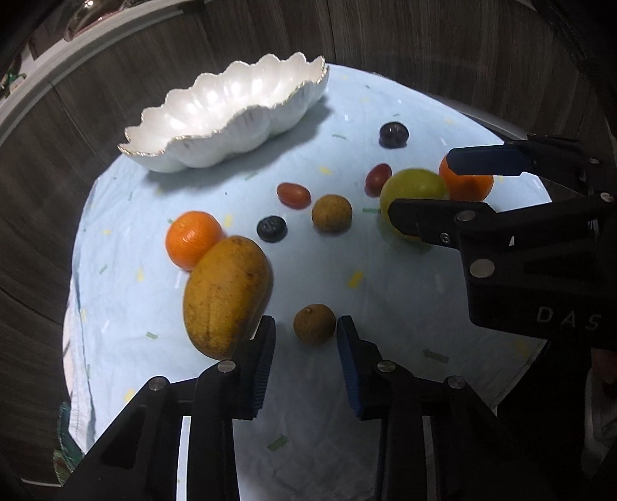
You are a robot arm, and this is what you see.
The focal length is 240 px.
Which half of the picture would contain the orange at (196, 232), right or left, after a flip that keeps the top and bottom edges where they are? Right.
The orange at (196, 232) should sit in the middle of the final image. Adding canvas is not allowed, only trimming: which side, right or left? Right.
